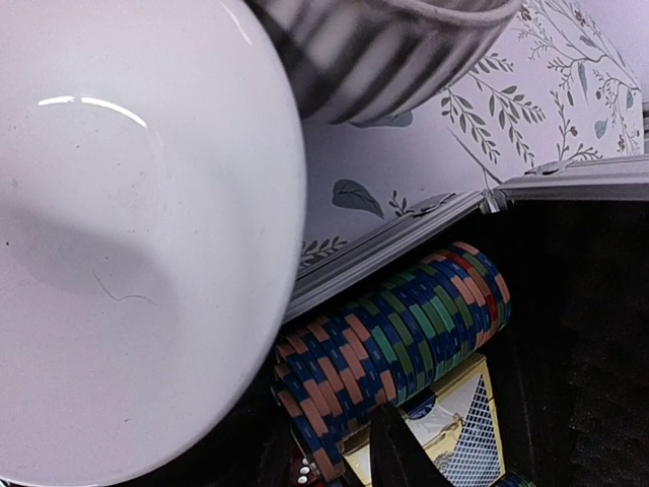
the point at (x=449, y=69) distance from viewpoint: 2.8 in
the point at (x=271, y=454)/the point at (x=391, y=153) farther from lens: the point at (x=391, y=153)
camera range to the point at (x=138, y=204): 3.6 in
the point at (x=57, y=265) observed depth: 3.4 in
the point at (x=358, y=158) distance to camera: 5.1 in
